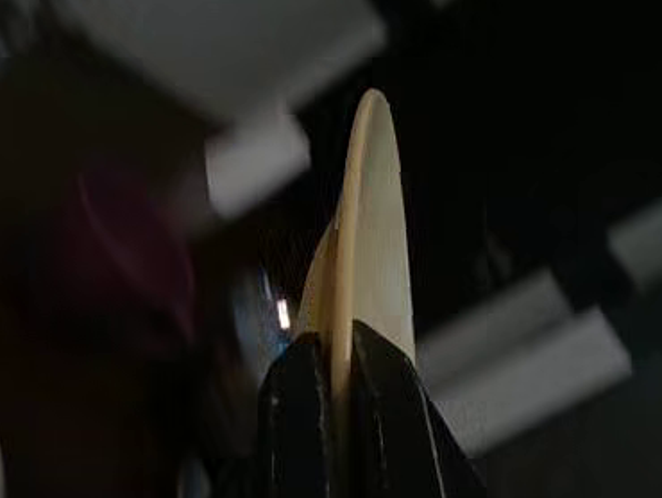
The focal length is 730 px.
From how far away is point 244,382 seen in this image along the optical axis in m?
0.41

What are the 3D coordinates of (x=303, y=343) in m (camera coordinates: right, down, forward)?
(-0.004, 0.013, 0.099)

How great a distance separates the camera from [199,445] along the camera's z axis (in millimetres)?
424

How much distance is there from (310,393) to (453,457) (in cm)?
1.8

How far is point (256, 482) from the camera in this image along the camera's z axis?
0.253ft

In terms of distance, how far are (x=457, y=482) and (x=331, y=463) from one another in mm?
14

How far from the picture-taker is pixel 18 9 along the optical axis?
43.5 cm

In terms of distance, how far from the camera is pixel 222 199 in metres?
0.76

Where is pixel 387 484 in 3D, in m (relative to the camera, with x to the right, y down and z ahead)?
(0.006, 0.024, 0.075)

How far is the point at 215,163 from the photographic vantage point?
0.76 metres

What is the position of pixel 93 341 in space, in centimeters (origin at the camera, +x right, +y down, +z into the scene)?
(-13.2, 5.1, 39.3)

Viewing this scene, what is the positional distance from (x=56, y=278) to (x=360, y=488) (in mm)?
317

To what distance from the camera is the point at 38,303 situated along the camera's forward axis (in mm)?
372

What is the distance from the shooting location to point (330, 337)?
10.0cm

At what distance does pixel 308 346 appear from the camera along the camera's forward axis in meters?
0.10
